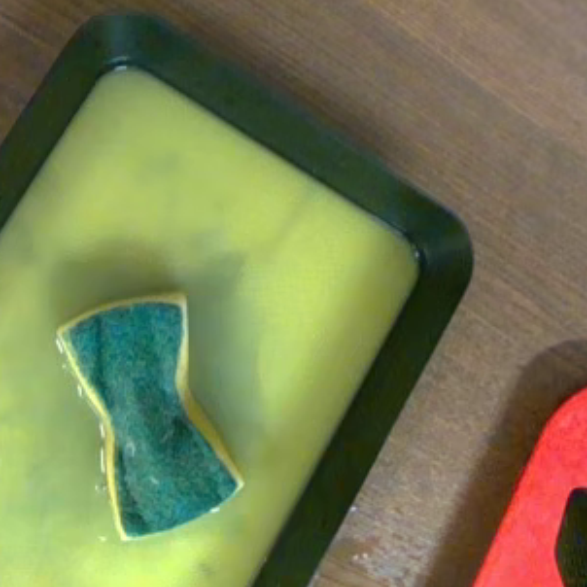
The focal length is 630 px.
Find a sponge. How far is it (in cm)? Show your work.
Location: (170, 471)
Endpoints: (116, 304), (185, 521)
Apparent span = √((185 − 116)² + (521 − 304)²) = 228 px
Actual span ≈ 9.0 cm
Distance from the camera = focal length × actual span ÷ apparent span = 630 × 9.0 ÷ 228 = 24.9 cm
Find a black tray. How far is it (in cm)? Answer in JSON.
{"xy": [123, 39], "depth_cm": 26.2}
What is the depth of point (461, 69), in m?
0.316
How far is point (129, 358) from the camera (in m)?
0.247
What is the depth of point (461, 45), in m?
0.317
